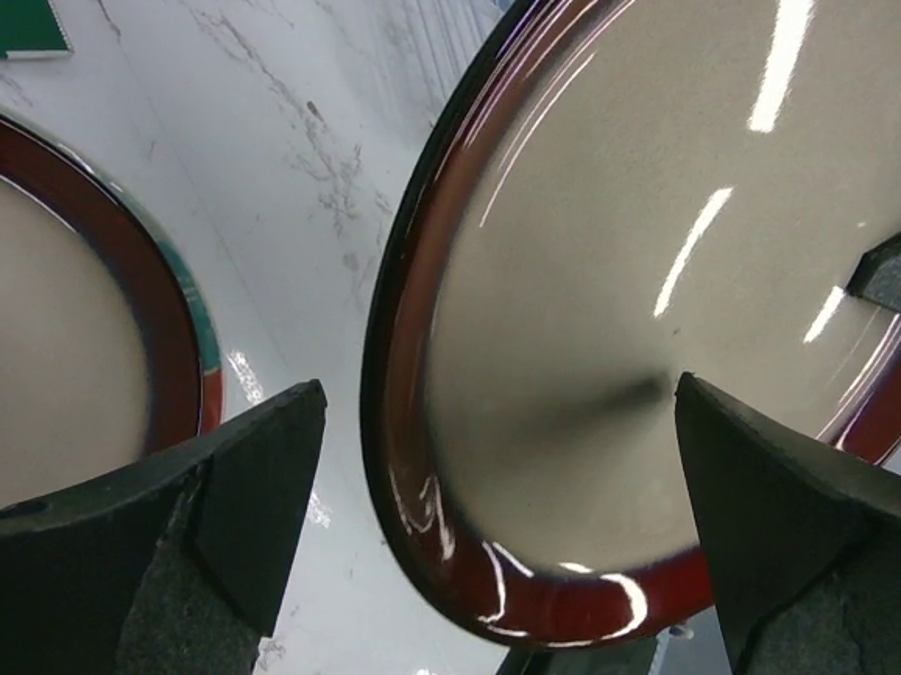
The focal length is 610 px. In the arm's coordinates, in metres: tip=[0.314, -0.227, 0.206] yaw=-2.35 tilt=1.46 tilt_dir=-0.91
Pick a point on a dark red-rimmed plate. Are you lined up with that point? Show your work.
Dark red-rimmed plate: at (471, 579)
Where the gripper would land, going straight down: (496, 393)
Gap right in the image ~ 0.003 m
Gap up in the image ~ -0.041 m
Image right, in the arm's axes = (cos(yaw), sin(yaw)) = (cos(-2.35), sin(-2.35)) = (-0.703, -0.711)
Image up, in the arm's axes = (-sin(yaw), cos(yaw)) = (0.711, -0.703)
Move = gap right * image right + gap up * image up = 0.003 * (-0.703, -0.711) + (-0.041) * (0.711, -0.703) = (-0.031, 0.027) m
Goal = tip + move = (0.314, -0.227) + (-0.031, 0.027) = (0.283, -0.200) m
Distance to move = sqrt((-0.031)**2 + 0.027**2) = 0.041 m
Lined up (within 0.02 m)? 0.041 >= 0.02, so no
